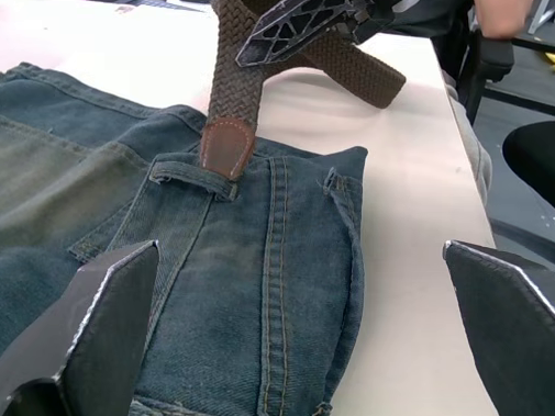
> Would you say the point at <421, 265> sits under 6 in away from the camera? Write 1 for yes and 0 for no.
0
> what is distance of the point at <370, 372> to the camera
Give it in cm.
20 cm
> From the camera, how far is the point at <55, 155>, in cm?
30 cm
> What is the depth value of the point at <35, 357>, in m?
0.06 m
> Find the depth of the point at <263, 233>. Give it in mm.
236 mm
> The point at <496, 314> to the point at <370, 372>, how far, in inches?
5 in
